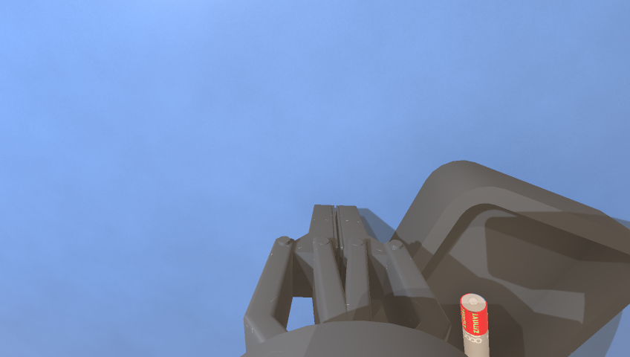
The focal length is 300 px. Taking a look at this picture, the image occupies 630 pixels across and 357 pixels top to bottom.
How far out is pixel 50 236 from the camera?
184 mm

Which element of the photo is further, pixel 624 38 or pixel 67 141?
pixel 67 141

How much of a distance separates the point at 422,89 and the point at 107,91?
5.83 inches

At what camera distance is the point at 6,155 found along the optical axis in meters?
0.16

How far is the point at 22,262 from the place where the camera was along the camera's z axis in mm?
194

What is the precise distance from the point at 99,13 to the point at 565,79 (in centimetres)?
20.5

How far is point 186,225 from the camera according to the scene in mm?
176

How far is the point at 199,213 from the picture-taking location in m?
0.17

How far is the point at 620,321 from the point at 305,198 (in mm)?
219

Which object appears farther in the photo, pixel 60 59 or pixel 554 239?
pixel 554 239

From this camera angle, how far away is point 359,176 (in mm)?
158

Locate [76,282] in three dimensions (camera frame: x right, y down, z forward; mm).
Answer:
(-157, 68, 199)

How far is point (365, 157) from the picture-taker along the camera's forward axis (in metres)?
0.15

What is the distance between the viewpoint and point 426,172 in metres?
0.16

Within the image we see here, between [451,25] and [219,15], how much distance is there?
9.8 cm

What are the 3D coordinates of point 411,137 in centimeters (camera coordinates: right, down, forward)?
(4.7, -2.0, 14.8)

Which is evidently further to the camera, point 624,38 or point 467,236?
point 467,236
